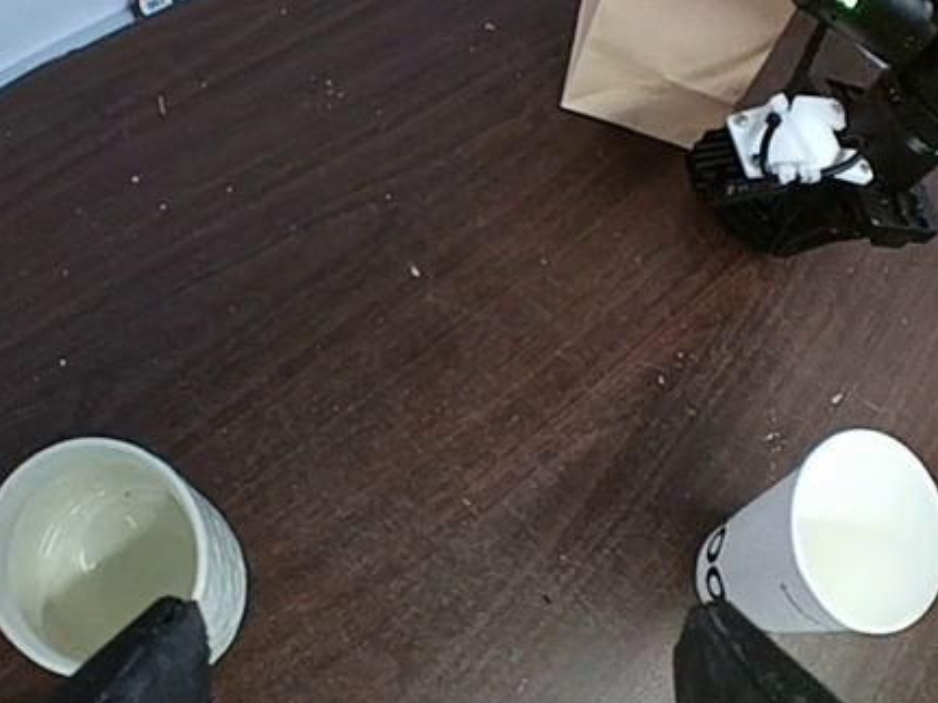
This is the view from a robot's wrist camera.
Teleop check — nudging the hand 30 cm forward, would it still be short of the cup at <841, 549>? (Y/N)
N.
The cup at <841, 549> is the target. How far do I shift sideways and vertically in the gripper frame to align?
18.3 cm to the right, 14.9 cm down.
